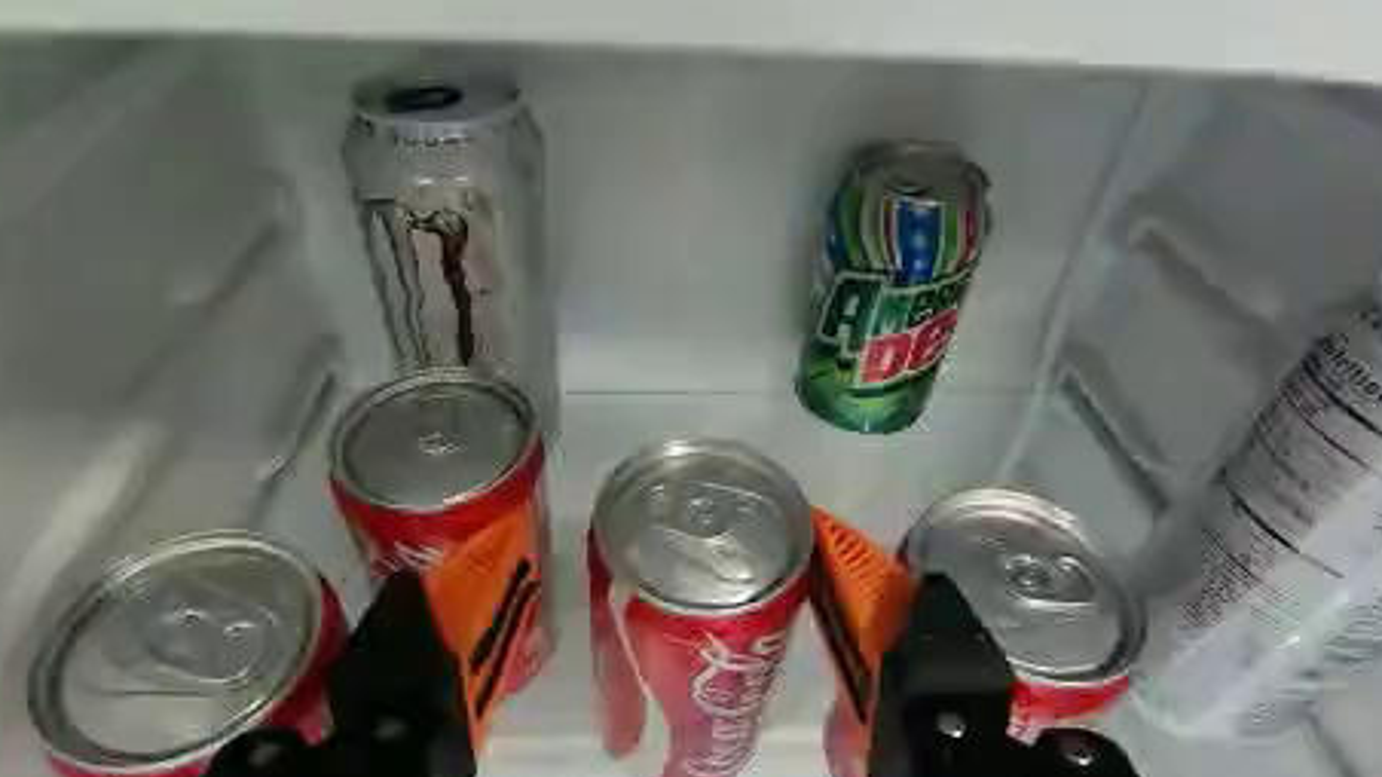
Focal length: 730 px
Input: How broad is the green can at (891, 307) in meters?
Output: 0.062 meters.
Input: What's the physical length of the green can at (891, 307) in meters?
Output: 0.128 meters.
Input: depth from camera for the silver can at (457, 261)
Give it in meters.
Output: 0.246 meters.
